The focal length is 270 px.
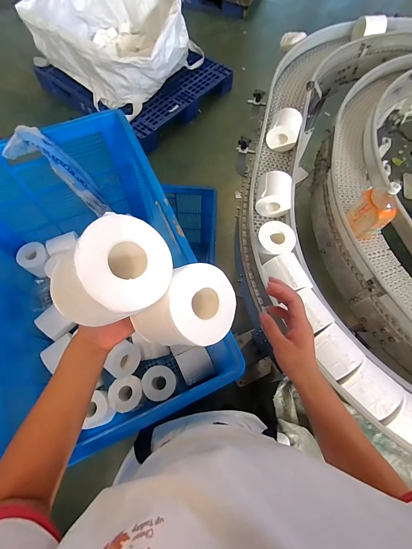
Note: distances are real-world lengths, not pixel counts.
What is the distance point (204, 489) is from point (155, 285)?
19.6 cm

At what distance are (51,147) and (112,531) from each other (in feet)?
2.817

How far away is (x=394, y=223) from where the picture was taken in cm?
96.3

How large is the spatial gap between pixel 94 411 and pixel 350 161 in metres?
1.258

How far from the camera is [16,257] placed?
3.326 feet

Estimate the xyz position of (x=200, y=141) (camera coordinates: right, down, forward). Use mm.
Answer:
(-51, -1174, 2429)

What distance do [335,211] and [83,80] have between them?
2.136 meters

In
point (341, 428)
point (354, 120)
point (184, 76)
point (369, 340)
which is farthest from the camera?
point (184, 76)

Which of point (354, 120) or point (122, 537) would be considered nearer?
point (122, 537)

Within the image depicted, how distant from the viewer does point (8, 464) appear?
33.5cm

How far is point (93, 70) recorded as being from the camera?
1.900 metres

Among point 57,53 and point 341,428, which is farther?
point 57,53

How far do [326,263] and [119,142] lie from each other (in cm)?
81.6

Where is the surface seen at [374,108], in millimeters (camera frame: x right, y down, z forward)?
(662, -650, 1096)

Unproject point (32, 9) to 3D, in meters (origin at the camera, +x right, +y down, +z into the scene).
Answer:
(-1.209, -1.843, 1.910)

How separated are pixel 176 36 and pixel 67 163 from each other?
1790mm

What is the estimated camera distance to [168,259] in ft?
1.049

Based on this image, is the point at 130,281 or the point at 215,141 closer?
the point at 130,281

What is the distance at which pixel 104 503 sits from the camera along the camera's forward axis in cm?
26.2

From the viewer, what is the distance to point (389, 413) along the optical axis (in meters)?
0.614

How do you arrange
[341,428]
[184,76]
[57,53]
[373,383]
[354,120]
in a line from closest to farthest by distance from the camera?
[341,428] → [373,383] → [354,120] → [57,53] → [184,76]

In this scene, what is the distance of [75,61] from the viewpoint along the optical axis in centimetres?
191.2

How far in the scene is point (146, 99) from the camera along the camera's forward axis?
6.783 ft
